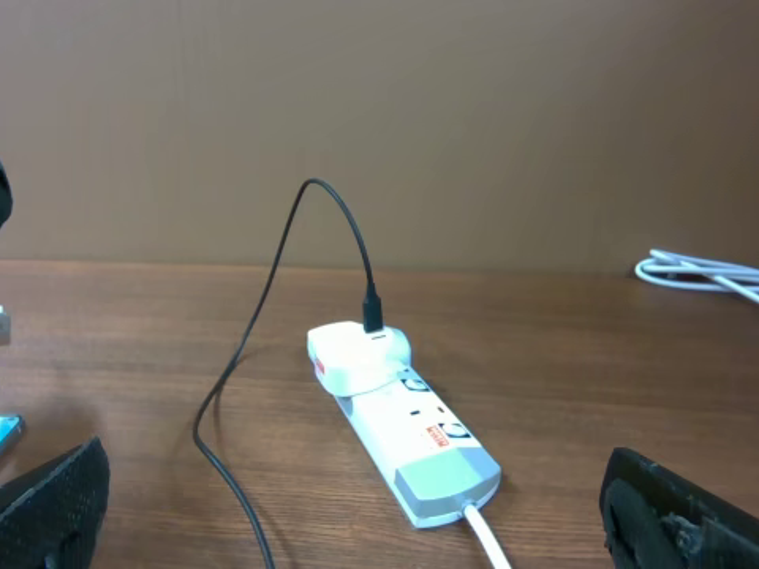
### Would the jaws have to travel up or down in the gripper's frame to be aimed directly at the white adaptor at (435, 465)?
down

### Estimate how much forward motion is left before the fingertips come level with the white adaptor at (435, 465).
169mm

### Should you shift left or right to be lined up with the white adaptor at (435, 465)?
right

